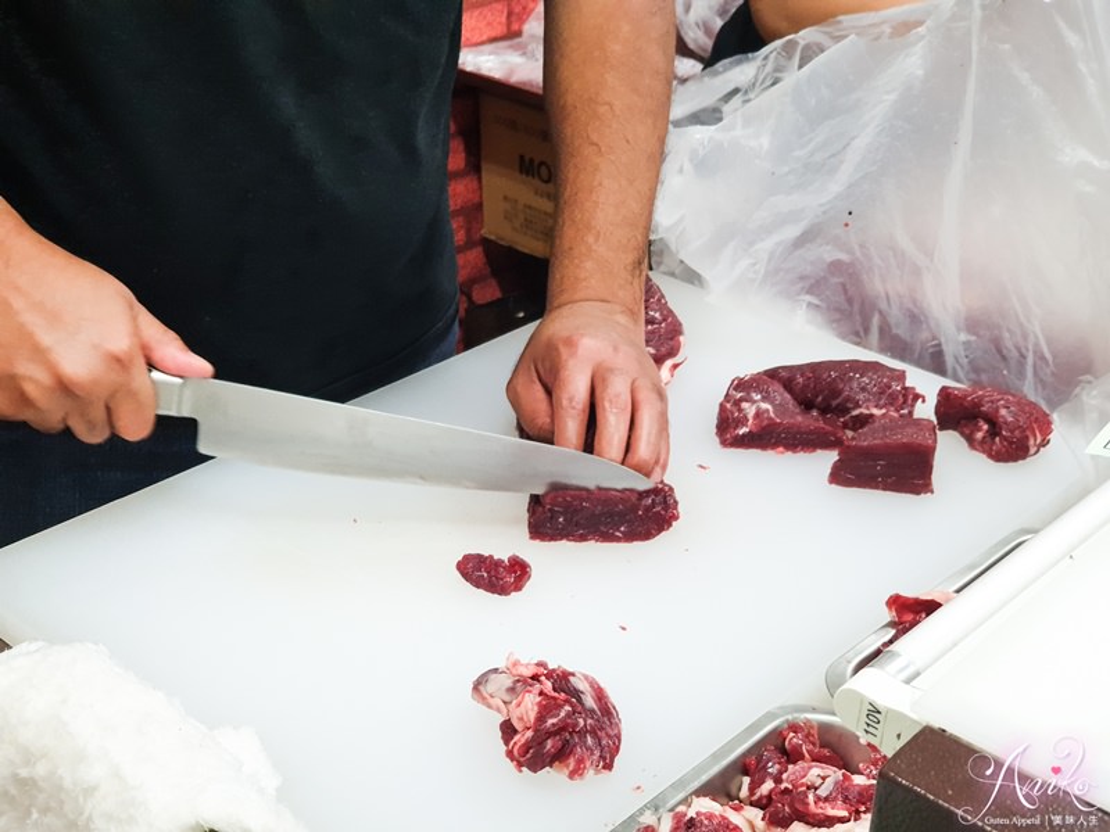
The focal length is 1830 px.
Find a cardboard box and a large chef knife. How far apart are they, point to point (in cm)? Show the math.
Cardboard box: pixel (516, 174), depth ≈ 187.7 cm
Large chef knife: pixel (375, 441), depth ≈ 100.4 cm
Offset in the image plane ≈ 26.9 cm
Depth offset = 187.7 - 100.4 = 87.3 cm
Straight-line distance = √(offset in the image plane² + depth offset²) = √(26.9² + 87.3²) = 91.4 cm
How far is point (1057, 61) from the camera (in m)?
1.181
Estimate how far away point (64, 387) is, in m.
0.940
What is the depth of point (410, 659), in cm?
96.8
